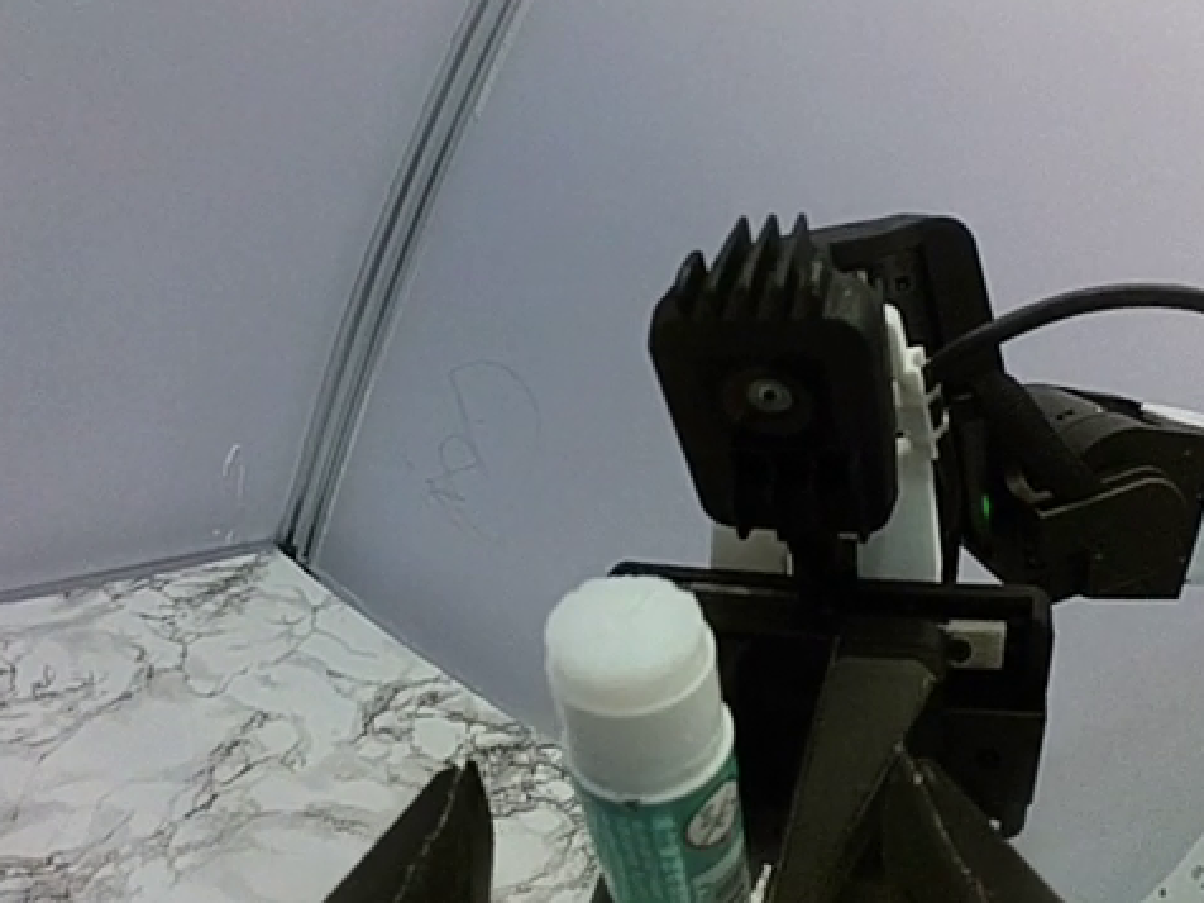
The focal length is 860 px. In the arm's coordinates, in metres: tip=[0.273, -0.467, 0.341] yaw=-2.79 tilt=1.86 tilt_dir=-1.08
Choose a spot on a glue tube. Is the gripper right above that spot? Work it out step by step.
Glue tube: at (646, 719)
Where the gripper would land: (657, 866)
Offset right in the picture ≈ -0.012 m
Offset up in the picture ≈ -0.014 m (as if seen from straight overhead; perspective puts the point's pixel above the landing spot)
Picture right, in the arm's axes = (cos(yaw), sin(yaw)) = (cos(-2.79), sin(-2.79)) = (-0.939, -0.344)
Picture up, in the arm's axes = (-sin(yaw), cos(yaw)) = (0.344, -0.939)
Move = offset right × picture right + offset up × picture up = -0.012 × (-0.939, -0.344) + (-0.014) × (0.344, -0.939) = (0.006, 0.017) m
Target = tip + move = (0.273, -0.467) + (0.006, 0.017) = (0.279, -0.450) m
Length of the move = √(0.006² + 0.017²) = 0.018 m
Lined up (within 0.02 m)? 0.018 < 0.02, so yes
